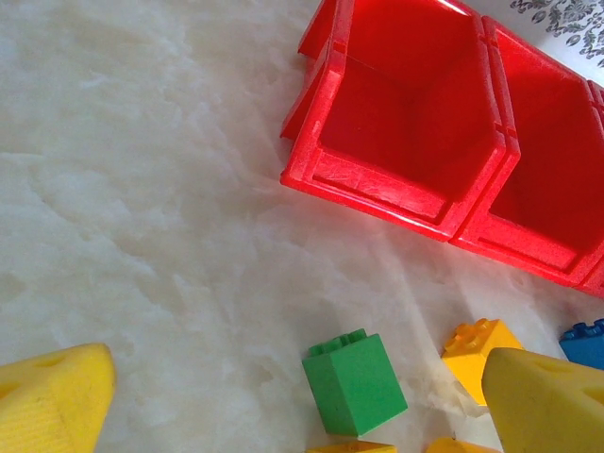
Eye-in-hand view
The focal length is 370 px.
Does moving the green lego seen at x=354, y=382 leftward, as the camera sees it, eat into the gap between it and the orange lego seen at x=479, y=347?
Answer:
no
On which side should I place a label so it stays clear of the orange lego seen at x=479, y=347, right or left?
Answer:
left
